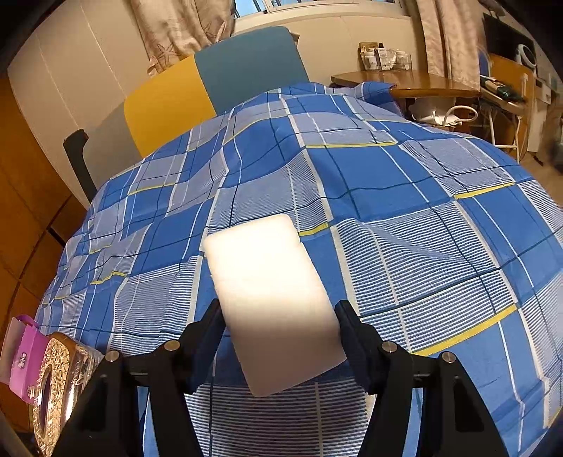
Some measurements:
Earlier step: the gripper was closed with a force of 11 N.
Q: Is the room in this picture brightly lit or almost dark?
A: The room is brightly lit.
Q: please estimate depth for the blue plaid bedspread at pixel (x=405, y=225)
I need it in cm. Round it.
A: 21 centimetres
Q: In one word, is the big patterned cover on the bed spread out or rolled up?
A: Spread
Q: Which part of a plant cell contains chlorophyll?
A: Chlorophyll is found in the chloroplasts.
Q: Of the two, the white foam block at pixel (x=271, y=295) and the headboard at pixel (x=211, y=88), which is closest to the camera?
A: The white foam block
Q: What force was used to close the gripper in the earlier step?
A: The gripper was closed with a force of 11 N.
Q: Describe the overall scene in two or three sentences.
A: A pale, blocky object is held between two black gripper fingers above a bed with a blue plaid cover. A panel with yellow and grey sections stands at the far end of the bed, with curtains and a wooden table behind it. Wooden panelling and a shiny gold-toned object can be seen on the left.
